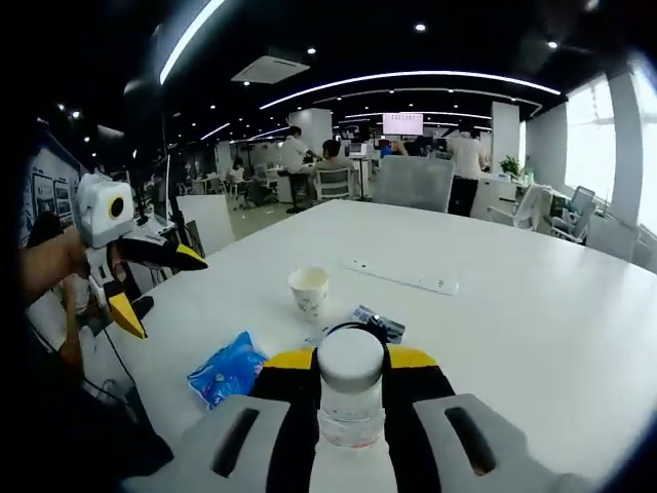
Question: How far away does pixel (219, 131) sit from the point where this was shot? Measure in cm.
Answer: 484.3 centimetres from the camera.

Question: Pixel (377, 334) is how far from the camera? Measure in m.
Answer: The depth is 0.337 metres.

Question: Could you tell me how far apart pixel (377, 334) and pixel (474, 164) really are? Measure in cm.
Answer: Roughly 251.0 centimetres.

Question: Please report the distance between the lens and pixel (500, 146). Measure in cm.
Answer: 374.2 centimetres from the camera.

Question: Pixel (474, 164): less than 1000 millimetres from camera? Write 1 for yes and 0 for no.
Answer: 0

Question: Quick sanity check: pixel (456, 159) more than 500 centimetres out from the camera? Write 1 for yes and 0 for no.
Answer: 0

